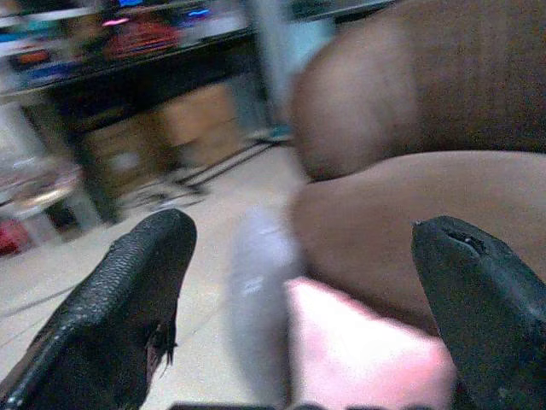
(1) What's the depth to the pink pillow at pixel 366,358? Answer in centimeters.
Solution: 47.7 cm
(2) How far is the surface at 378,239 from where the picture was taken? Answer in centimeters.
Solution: 57.6 cm
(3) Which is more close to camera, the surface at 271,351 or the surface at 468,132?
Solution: The surface at 271,351
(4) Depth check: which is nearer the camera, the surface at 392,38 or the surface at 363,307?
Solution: The surface at 363,307
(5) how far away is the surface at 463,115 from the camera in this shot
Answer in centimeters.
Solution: 80.7 cm
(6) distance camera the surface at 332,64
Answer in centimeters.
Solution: 82.0 cm
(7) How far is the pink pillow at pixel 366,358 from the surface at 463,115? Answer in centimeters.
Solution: 61.8 cm
